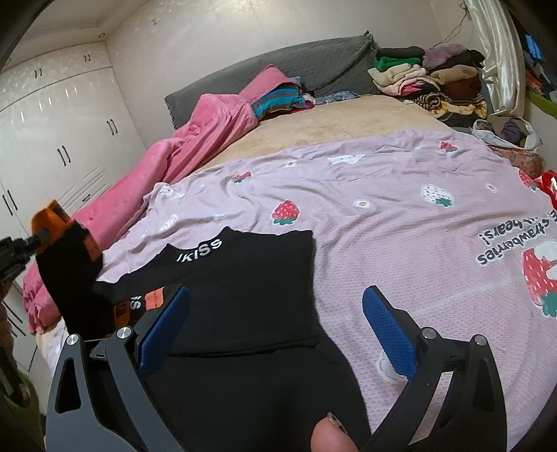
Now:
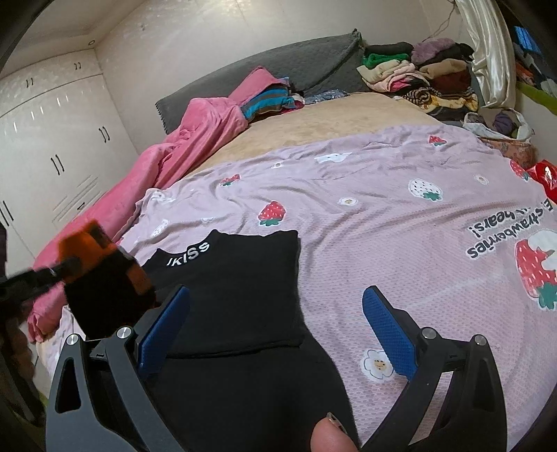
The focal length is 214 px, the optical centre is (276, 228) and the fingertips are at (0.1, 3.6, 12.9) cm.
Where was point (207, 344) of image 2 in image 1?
[218, 344]
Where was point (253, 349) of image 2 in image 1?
[266, 349]
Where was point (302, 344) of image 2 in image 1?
[318, 344]
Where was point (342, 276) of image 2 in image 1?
[358, 278]
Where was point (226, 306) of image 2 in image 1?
[239, 305]
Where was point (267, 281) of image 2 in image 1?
[282, 281]
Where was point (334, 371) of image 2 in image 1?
[349, 371]
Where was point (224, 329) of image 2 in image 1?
[236, 328]
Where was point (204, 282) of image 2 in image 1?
[215, 279]
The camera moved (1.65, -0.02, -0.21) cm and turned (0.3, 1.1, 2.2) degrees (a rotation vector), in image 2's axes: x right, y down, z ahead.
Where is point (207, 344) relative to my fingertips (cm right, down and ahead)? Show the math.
In image 1: (218, 344)
Lens distortion: too large to triangulate
Depth ≈ 20.6 cm
Right of the camera ≈ -7.7 cm
Down from the camera ≈ 13.1 cm
Offset = (right, down, depth) − fingertips = (-7.7, 13.1, 20.6) − (0.1, 3.6, 12.9) = (-7.8, 9.5, 7.7) cm
If I closed now, would that point be between the fingertips? no
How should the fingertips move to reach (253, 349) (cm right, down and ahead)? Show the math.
In image 1: (266, 349)
Lens distortion: too large to triangulate
Depth ≈ 19.4 cm
Right of the camera ≈ -2.4 cm
Down from the camera ≈ 12.5 cm
Offset = (right, down, depth) − fingertips = (-2.4, 12.5, 19.4) − (0.1, 3.6, 12.9) = (-2.5, 8.9, 6.5) cm
If I closed now, would that point be between the fingertips? no
